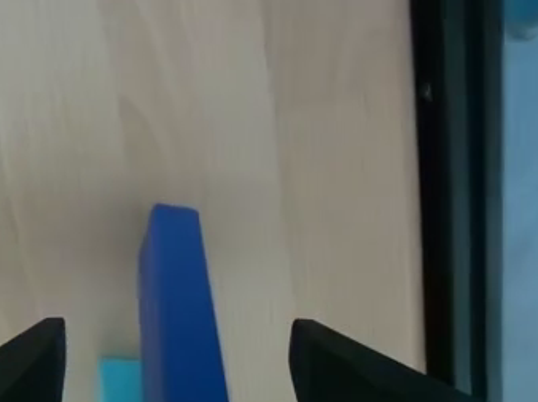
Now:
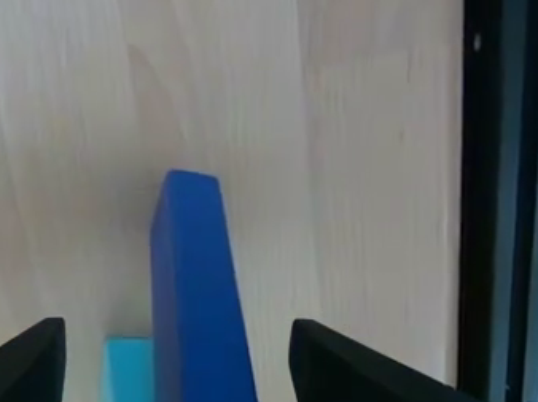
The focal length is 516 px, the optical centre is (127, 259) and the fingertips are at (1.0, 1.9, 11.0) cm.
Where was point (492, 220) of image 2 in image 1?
[448, 246]
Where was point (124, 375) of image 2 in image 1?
[116, 391]
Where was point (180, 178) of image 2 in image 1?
[164, 211]
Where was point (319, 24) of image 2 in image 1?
[283, 74]
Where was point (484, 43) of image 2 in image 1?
[434, 92]
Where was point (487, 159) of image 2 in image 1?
[441, 192]
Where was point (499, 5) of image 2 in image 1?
[442, 57]
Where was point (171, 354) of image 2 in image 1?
[155, 366]
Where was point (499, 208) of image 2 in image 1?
[453, 236]
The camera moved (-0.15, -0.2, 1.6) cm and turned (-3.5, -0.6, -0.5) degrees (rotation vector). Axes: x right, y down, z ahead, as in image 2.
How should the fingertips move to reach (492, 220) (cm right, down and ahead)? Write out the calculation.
In image 1: (448, 246)
Lens distortion: small
Without the rotation = (448, 246) rotated by (3.5, 0.6, 0.5) degrees = (457, 217)
Disparity in x = 457 - 492 = -35 px
Pixels from centre = 457 - 127 = 330 px
Depth = (focal length * move right - pixels from centre * move ahead) / disparity = (516 * (-0.15) - 330 * 1.6) / (-35) = (-77.4 - 528) / (-35) = -605.4 / (-35) = 17.3 cm
Right of the camera ~ 12.4 cm
Down from the camera ~ -1.3 cm
From the fingertips = (right, down, depth) - fingertips = (12.4, -1.3, 17.3) - (1.0, 1.9, 11.0) = (11.4, -3.2, 6.3) cm
Is that point where the fingertips would close? no
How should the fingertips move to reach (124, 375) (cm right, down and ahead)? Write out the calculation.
In image 1: (116, 391)
Lens distortion: small
Without the rotation = (116, 391) rotated by (3.5, 0.6, 0.5) degrees = (121, 358)
Disparity in y = 358 - 375 = -17 px
Pixels from centre = 358 - 259 = 99 px
Depth = (focal length * move down - pixels from centre * move ahead) / disparity = (516 * (-0.2) - 99 * 1.6) / (-17) = (-103.2 - 158.4) / (-17) = -261.6 / (-17) = 15.4 cm
Right of the camera = (x - centre x) * depth / focal length = (124 - 127) * 15.4 / 516 = -0.1 cm
Down from the camera = (y - centre y) * depth / focal length = (375 - 259) * 15.4 / 516 = 3.5 cm
From the fingertips = (right, down, depth) - fingertips = (-0.1, 3.5, 15.4) - (1.0, 1.9, 11.0) = (-1.1, 1.6, 4.4) cm
Is that point where the fingertips would close? no
